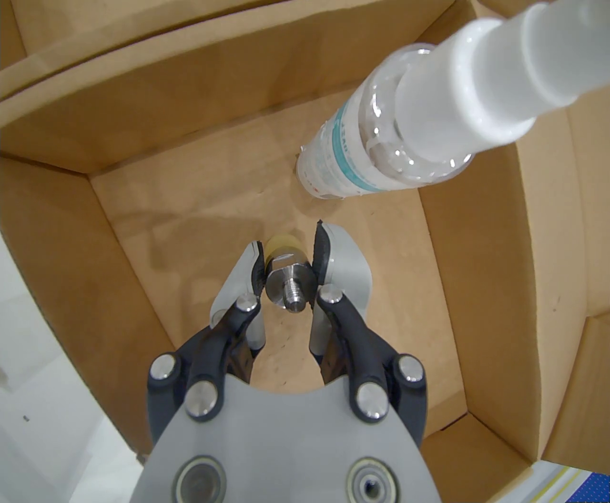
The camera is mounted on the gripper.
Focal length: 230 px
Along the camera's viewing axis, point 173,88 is 9 cm out.
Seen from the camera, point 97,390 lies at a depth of 9 cm.
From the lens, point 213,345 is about 7 cm away.
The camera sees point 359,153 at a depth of 7 cm.
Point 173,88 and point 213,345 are 10 cm apart.
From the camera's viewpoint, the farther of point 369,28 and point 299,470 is point 369,28.
